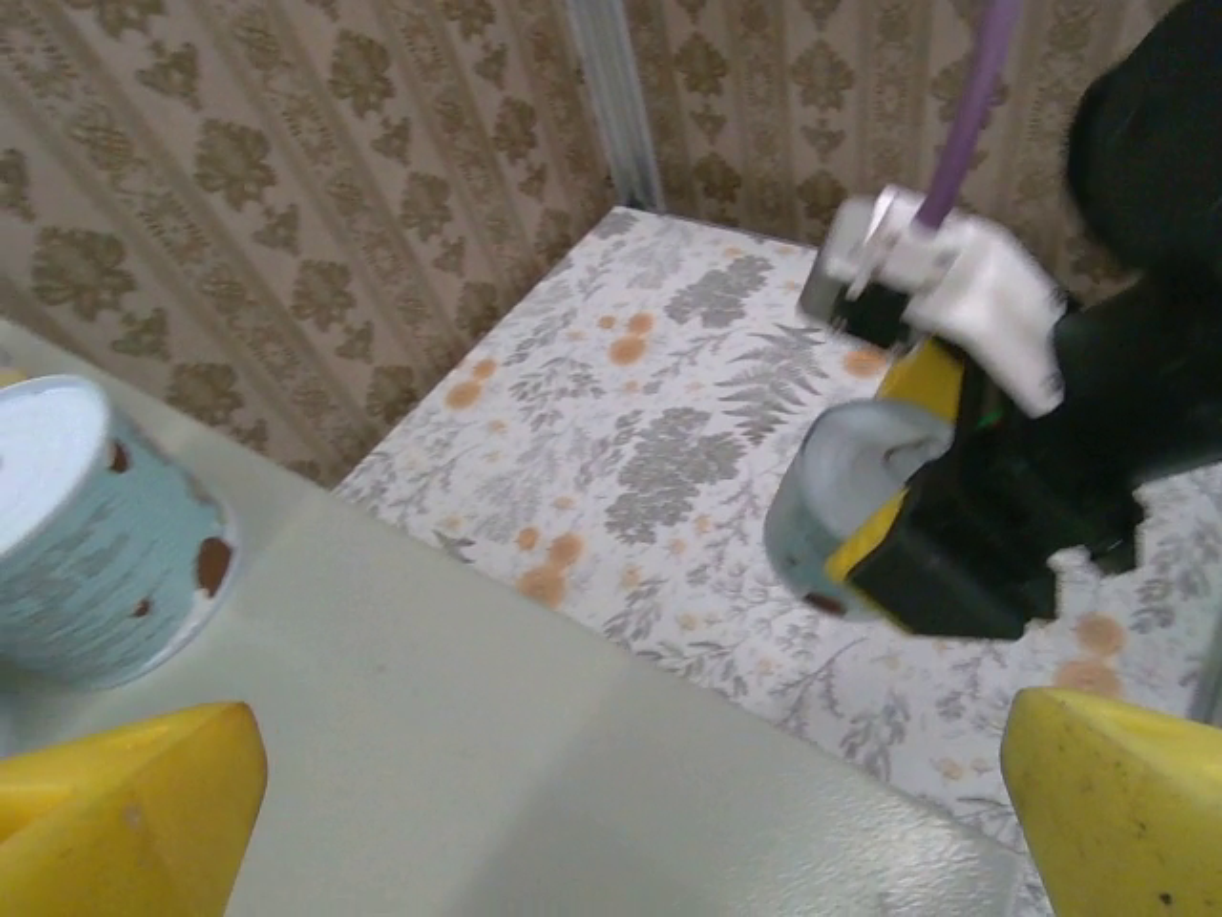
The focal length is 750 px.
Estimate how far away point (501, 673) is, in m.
0.198
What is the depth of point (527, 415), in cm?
75.7
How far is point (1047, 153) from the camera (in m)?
0.647
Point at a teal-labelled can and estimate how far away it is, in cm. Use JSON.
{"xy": [117, 543], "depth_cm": 20.4}
